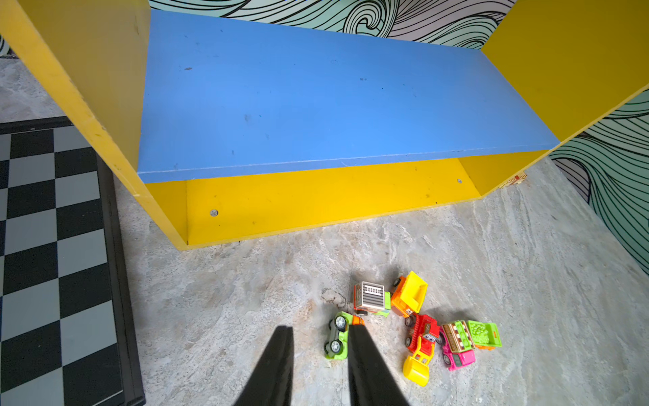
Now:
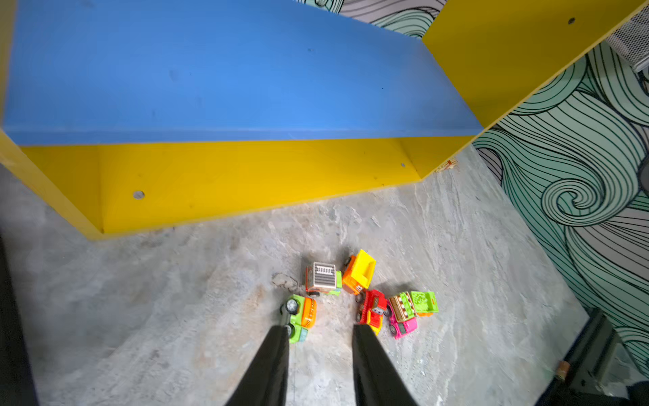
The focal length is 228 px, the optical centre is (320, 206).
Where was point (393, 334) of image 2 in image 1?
[447, 365]
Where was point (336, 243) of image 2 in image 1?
[384, 262]
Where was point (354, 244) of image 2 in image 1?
[403, 265]
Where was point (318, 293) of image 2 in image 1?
[366, 313]
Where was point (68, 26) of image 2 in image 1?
[176, 88]
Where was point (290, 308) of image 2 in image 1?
[339, 324]
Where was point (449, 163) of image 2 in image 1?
[517, 178]
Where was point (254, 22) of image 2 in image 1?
[312, 60]
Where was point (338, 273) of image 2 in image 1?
[386, 294]
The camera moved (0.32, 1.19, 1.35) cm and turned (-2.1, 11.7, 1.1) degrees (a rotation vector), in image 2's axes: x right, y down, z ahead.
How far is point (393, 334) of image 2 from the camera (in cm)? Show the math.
Match in image 1: (447, 365)
Lens distortion: small, but non-square pixels can throw off triangulation
Depth by eye: about 30.3 cm
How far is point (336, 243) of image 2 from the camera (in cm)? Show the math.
Match in image 1: (384, 262)
Lens distortion: small
Corrected for the turn = (384, 262) rotated by (2.1, -11.7, -1.1) degrees = (336, 251)
Shift in y = 251 - 243 = 8 px, too small to triangulate
Depth by eye: about 32.8 cm
